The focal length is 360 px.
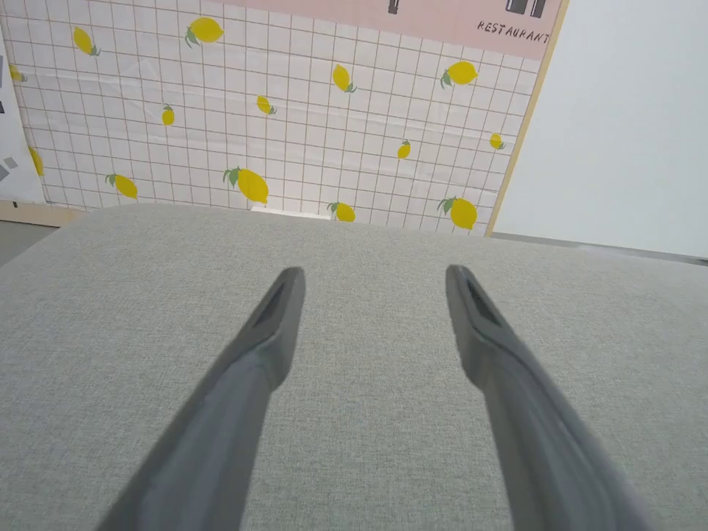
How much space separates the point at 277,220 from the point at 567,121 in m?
1.004

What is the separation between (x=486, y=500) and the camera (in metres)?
0.200

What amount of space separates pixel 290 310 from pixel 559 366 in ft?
0.898

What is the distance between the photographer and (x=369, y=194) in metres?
0.977

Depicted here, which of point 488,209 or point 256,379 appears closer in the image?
point 256,379

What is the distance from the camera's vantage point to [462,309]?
9.1 centimetres

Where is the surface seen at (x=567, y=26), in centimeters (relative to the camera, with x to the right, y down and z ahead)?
(56.5, -63.2, 89.8)

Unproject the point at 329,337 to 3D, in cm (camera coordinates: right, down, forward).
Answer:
(-1.9, 5.5, 28.2)

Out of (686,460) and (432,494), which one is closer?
(432,494)

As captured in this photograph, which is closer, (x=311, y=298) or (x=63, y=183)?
(x=311, y=298)

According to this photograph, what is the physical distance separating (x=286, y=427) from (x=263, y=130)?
2.674 ft

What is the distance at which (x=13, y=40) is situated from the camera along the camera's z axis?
76.3 centimetres

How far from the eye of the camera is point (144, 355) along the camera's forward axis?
0.816 ft

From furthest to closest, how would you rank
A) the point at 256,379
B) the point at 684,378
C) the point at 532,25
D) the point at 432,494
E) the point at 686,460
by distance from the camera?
the point at 532,25 > the point at 684,378 > the point at 686,460 > the point at 432,494 > the point at 256,379

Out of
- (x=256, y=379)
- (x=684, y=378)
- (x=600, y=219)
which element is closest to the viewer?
(x=256, y=379)

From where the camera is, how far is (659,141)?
3.507 ft

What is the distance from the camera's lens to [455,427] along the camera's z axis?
9.12 inches

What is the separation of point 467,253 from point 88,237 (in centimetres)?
42.9

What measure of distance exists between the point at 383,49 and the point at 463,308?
0.866 meters

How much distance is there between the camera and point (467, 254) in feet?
1.439

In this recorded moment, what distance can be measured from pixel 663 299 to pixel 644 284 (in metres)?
0.036

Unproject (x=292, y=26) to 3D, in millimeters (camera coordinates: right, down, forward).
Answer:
(-136, -527, 769)

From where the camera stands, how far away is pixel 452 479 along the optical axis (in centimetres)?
20.6
